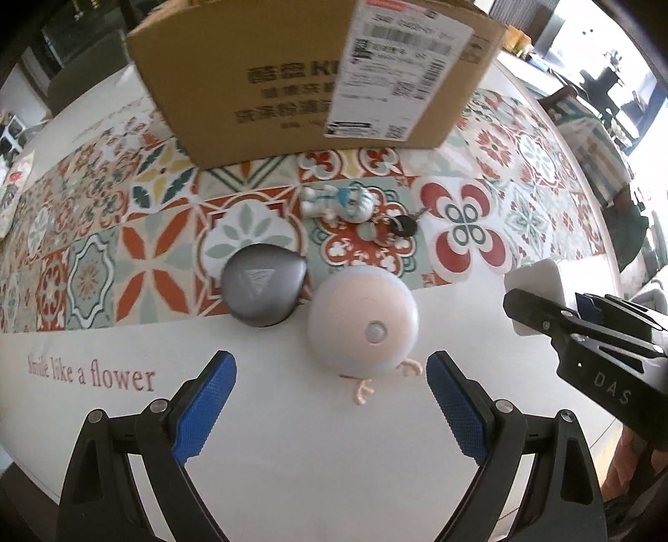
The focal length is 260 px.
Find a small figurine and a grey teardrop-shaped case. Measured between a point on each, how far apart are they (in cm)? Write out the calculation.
Small figurine: at (330, 202), depth ≈ 17.4 cm
Grey teardrop-shaped case: at (263, 277), depth ≈ 15.2 cm
Difference in the image plane ≈ 6.7 cm
Depth difference = 17.4 - 15.2 = 2.2 cm
Total distance = sqrt(difference in the image plane^2 + depth difference^2) = sqrt(6.7^2 + 2.2^2) = 7.1 cm
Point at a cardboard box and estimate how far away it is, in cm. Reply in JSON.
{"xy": [240, 79], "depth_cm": 11.3}
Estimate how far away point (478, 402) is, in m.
0.070
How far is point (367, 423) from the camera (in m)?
0.161
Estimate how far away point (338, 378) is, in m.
0.167
